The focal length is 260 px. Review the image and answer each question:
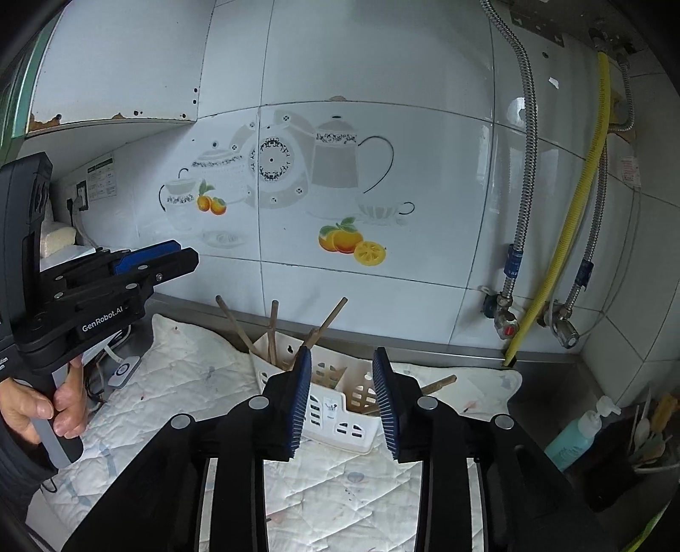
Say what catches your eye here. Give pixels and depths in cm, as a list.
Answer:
- steel desk (540, 399): 39.8 cm

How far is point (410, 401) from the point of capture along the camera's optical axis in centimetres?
8.4

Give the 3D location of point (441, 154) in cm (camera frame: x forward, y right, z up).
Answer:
(29.3, 13.5, 17.7)

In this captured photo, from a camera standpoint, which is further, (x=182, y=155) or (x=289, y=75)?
(x=182, y=155)

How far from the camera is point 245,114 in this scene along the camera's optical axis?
0.312 metres

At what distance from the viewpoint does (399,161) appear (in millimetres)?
310

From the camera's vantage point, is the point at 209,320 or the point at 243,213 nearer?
the point at 243,213

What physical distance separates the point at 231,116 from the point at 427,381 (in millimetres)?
538

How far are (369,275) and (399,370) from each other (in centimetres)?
16.8

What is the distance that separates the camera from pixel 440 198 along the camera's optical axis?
320mm

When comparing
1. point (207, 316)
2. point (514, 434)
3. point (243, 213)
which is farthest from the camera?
point (207, 316)

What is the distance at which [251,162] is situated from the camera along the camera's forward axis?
1.136 feet

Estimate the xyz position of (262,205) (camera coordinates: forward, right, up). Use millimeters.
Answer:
(375, -117, 127)

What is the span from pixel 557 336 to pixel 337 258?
39.4cm

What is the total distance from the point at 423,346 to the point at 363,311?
0.117 metres

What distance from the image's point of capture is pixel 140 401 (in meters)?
0.359

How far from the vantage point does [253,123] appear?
317mm

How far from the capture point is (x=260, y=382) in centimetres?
36.3
